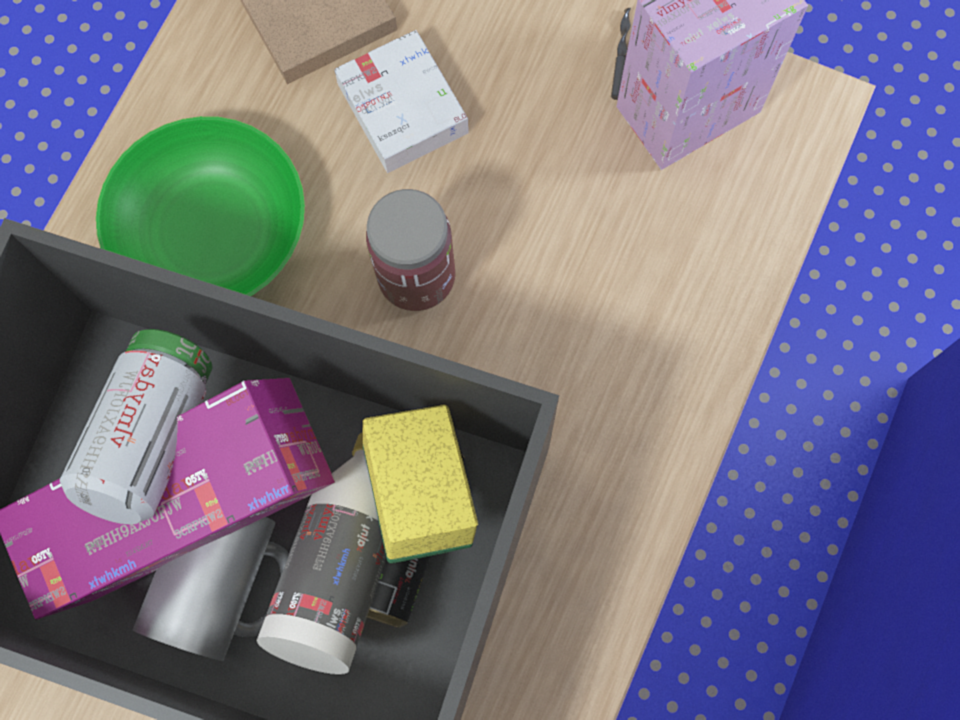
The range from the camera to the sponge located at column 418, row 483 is 0.788 m.
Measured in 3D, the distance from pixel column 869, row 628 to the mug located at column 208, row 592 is 0.728 m.
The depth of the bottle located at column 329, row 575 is 0.793 m.
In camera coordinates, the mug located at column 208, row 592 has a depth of 0.835 m.
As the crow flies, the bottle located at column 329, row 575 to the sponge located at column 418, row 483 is 0.082 m.
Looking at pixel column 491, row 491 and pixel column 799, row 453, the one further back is pixel column 799, row 453.
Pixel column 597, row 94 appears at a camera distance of 1.014 m.
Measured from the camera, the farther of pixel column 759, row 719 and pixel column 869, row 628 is pixel column 759, row 719.
